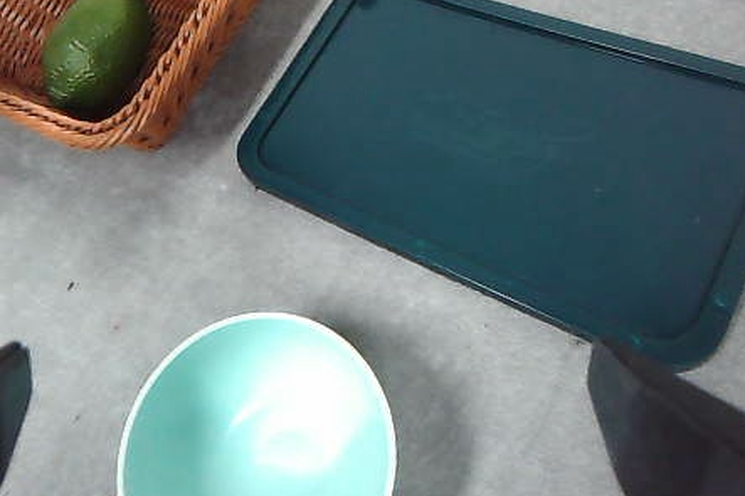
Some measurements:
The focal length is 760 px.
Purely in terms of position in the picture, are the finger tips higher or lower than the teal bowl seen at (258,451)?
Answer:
Higher
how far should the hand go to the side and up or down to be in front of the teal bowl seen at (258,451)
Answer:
2.5 centimeters left and 18.4 centimeters down
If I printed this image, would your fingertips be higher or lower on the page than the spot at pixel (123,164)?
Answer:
Lower
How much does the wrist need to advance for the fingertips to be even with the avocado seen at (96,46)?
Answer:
34.1 centimeters
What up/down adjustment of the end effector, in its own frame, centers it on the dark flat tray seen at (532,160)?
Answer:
6.1 centimeters down
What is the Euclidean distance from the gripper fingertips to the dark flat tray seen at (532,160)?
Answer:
30.2 centimeters
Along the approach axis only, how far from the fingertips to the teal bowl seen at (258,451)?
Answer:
19.3 centimeters
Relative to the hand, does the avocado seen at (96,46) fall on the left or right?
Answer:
Left
